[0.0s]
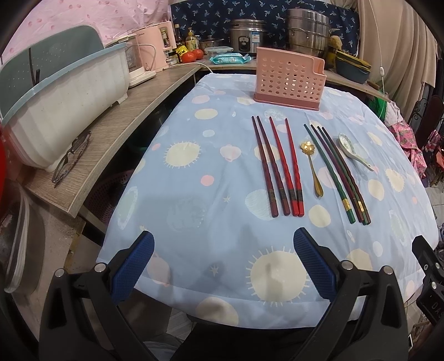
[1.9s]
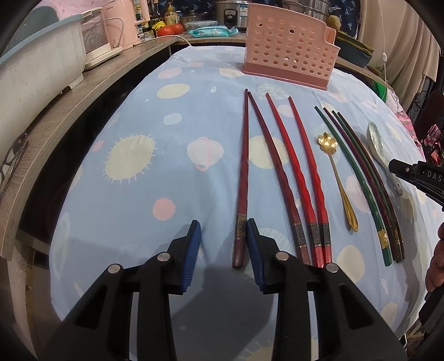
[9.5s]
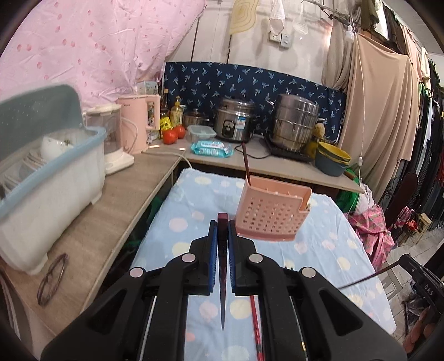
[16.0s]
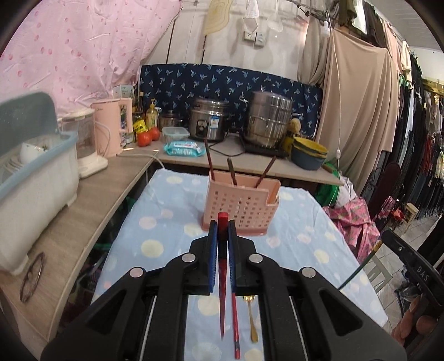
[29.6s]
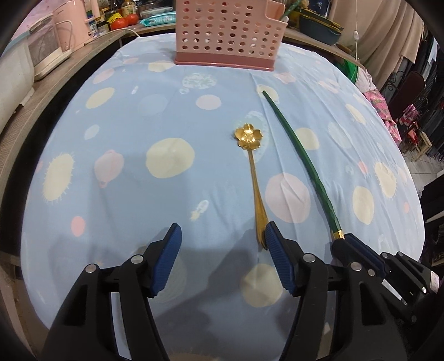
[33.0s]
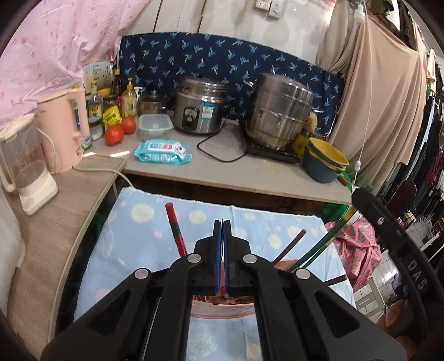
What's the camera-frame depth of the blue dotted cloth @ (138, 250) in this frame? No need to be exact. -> 13 in
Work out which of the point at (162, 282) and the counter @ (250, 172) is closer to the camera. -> The point at (162, 282)
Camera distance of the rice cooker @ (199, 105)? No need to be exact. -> 27 in
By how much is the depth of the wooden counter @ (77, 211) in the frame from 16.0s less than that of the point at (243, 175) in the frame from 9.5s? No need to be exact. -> 19 in
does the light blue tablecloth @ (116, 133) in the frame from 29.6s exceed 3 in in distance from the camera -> Yes
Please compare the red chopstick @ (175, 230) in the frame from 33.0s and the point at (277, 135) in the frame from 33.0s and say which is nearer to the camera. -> The red chopstick @ (175, 230) in the frame from 33.0s
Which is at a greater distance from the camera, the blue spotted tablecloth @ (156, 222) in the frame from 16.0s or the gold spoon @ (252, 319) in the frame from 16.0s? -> The blue spotted tablecloth
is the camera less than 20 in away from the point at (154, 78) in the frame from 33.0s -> No
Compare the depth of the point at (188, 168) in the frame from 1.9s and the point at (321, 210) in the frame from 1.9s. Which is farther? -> The point at (188, 168) in the frame from 1.9s
